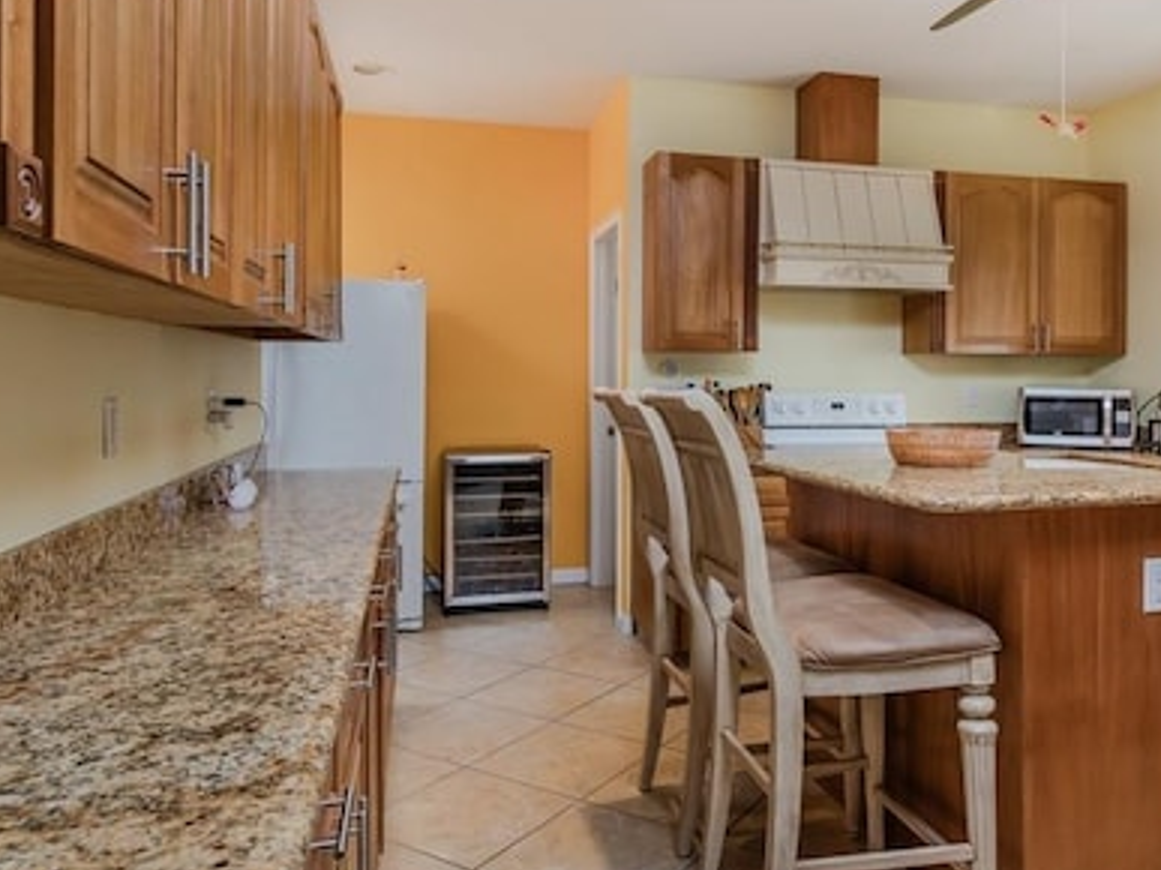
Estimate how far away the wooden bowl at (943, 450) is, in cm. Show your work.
Opposite edges: (887, 444), (999, 447)
Real size ~ 28.1 cm
Apparent size = sqrt((999 - 887)**2 + (447 - 444)**2) = 112 px
Focal length ~ 940 px
Depth = focal length * real size / apparent size = 940 * 28.1 / 112 = 235.8 cm
